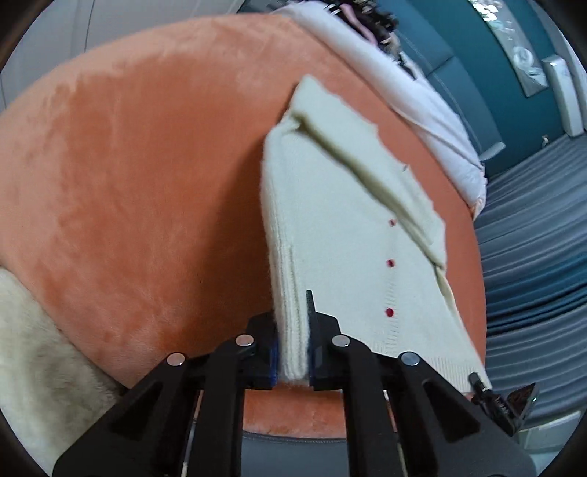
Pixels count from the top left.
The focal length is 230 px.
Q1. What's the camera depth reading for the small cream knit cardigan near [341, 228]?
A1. 28.2 cm.

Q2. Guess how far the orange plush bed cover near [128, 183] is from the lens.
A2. 15.1 cm.

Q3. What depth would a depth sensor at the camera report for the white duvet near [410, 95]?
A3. 75.3 cm.

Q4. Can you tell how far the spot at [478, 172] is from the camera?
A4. 116.8 cm.

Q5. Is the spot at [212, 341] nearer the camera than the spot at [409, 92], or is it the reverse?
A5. The spot at [212, 341].

